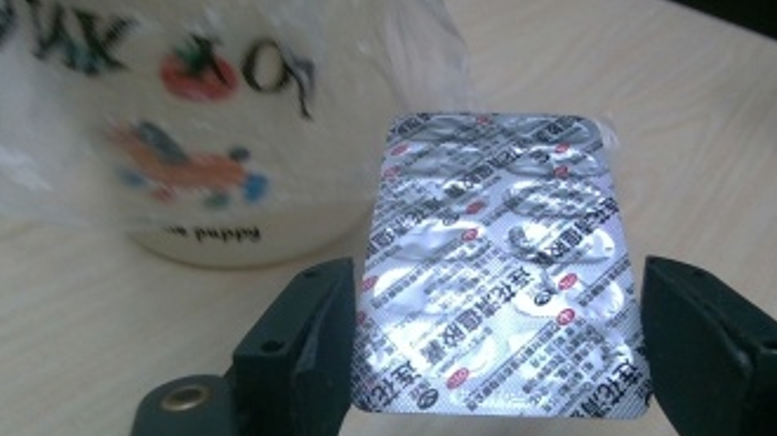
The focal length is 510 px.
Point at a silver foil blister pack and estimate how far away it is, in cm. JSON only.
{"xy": [500, 333], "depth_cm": 9.4}
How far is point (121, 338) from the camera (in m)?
0.195
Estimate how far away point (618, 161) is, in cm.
30.9
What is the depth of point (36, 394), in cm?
17.7
